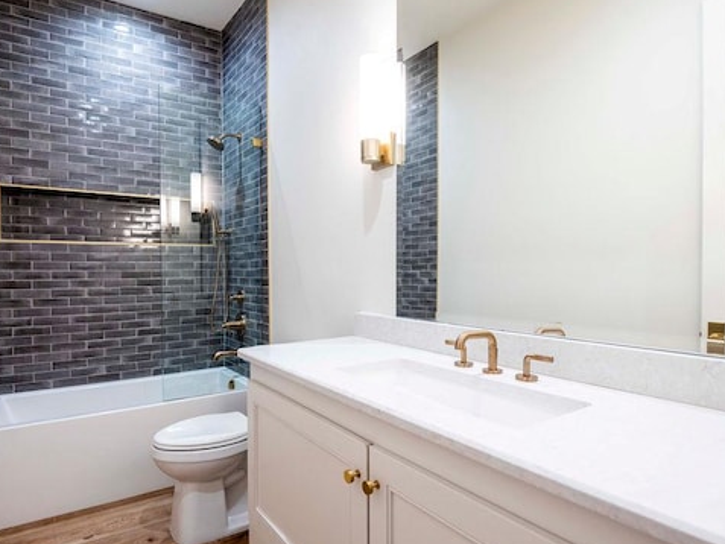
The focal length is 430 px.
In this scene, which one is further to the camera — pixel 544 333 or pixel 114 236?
pixel 114 236

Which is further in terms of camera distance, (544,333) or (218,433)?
(218,433)

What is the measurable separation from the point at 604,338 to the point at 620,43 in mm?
783

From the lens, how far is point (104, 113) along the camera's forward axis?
9.56 feet

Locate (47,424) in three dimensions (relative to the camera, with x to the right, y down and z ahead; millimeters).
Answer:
(-1668, 808, 2131)

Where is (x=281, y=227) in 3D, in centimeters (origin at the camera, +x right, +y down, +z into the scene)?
(-49, -27, 255)

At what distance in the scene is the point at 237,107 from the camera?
3156mm

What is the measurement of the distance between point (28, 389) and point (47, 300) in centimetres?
59

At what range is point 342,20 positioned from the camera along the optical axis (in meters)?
2.08

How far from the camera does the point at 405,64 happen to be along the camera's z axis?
5.92 ft

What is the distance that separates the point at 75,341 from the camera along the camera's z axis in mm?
2777

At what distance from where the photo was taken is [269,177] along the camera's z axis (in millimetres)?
2672

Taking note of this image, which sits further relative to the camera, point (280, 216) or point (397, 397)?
point (280, 216)

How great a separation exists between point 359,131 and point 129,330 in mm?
2220

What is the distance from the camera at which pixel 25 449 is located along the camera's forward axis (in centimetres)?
208

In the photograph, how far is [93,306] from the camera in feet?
9.35

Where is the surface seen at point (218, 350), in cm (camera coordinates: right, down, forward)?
(-106, 57, 303)

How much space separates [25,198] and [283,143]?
1.77 m

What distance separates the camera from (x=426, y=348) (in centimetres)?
164

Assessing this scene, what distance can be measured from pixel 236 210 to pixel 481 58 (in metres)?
1.96

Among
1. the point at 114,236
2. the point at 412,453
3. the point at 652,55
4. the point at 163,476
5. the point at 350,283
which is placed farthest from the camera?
the point at 114,236

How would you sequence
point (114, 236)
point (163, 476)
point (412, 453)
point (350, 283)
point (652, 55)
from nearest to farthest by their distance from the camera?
point (412, 453) < point (652, 55) < point (350, 283) < point (163, 476) < point (114, 236)

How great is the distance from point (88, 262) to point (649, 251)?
3.13m
